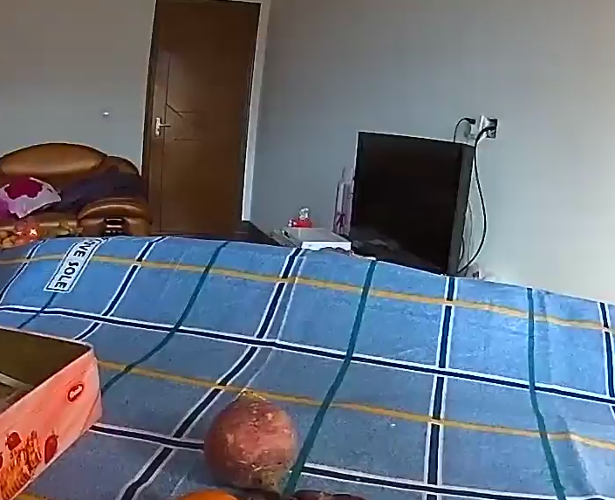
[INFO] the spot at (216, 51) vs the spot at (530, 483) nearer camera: the spot at (530, 483)
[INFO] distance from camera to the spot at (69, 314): 48 centimetres
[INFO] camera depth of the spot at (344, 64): 291 centimetres
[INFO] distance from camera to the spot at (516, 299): 48 centimetres
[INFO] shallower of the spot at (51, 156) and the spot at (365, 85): the spot at (365, 85)
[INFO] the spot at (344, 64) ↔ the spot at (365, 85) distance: 33 centimetres
